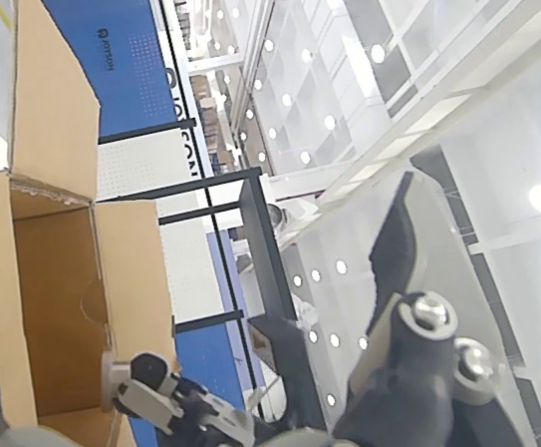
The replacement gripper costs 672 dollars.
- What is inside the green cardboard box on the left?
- The cardboard box on the left is brown, not green, and the part of its inside that shows looks empty.
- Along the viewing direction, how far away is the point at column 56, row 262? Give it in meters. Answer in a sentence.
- The camera is 0.50 m from the point at column 56, row 262.
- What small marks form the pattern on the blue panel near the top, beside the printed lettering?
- Dots
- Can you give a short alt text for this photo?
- A tilted view from a robot's wrist shows an open cardboard box, dark gripper parts and a bright hall with many ceiling lights.
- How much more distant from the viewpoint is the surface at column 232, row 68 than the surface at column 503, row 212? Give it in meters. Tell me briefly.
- The surface at column 232, row 68 is farther by 1.32 m.
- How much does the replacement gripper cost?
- 672 dollars
